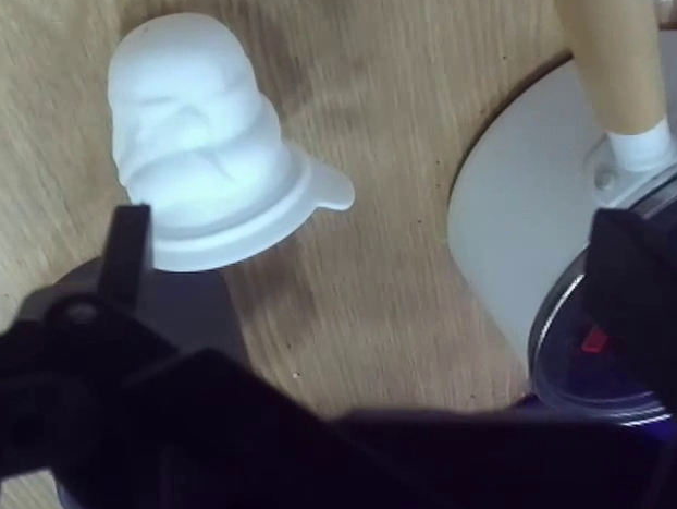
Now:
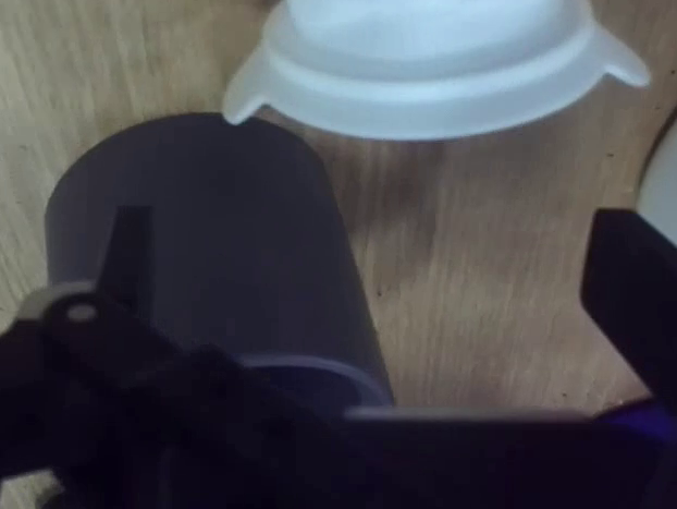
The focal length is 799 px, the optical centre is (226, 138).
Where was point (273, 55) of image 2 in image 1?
hidden
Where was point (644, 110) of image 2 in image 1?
[430, 188]
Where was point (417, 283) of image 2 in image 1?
[314, 333]
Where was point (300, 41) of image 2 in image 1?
hidden
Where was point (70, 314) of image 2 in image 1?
on the gripper
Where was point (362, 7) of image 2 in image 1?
[166, 201]
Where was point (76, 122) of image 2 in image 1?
[38, 273]
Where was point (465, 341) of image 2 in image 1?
[370, 369]
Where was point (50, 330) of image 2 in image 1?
on the gripper
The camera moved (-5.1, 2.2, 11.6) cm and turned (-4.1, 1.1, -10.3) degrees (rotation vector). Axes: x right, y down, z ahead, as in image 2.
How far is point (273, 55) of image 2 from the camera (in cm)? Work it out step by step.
Same point in image 1: hidden, so can't triangulate
Depth by eye ≈ 16.4 cm
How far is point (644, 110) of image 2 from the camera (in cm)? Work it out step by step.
Same point in image 1: (430, 188)
Lens distortion: small
With the camera's turn undone = (430, 188) rotated by (4.1, -1.1, 10.3) degrees = (406, 165)
Shift in x = 406 - 644 = -238 px
Pixels from centre = 406 - 226 = 180 px
Depth = (focal length × move right - pixels from centre × move ahead) / shift = (799 × (-5.1) - 180 × 11.6) / (-238) = (-4074.9 - 2088) / (-238) = -6162.9 / (-238) = 25.9 cm
